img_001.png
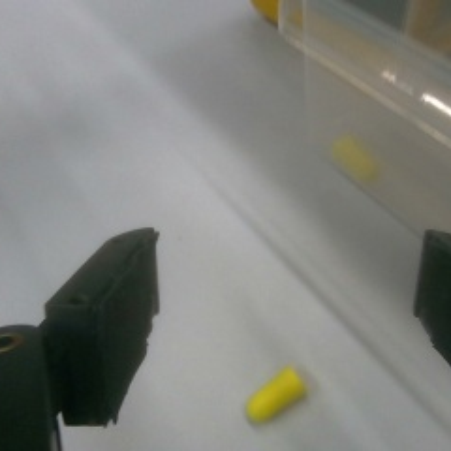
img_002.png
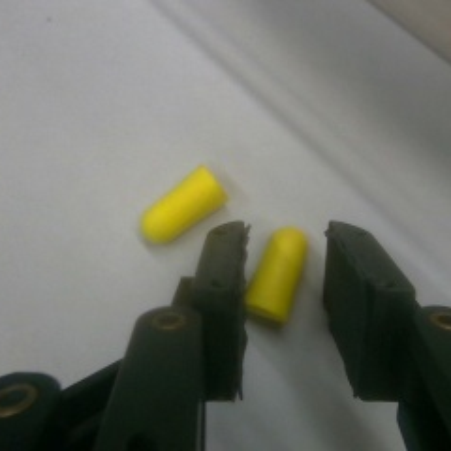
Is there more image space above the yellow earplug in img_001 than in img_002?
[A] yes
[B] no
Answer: A
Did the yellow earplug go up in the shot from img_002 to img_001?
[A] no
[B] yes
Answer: A
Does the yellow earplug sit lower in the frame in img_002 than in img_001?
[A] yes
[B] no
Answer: B
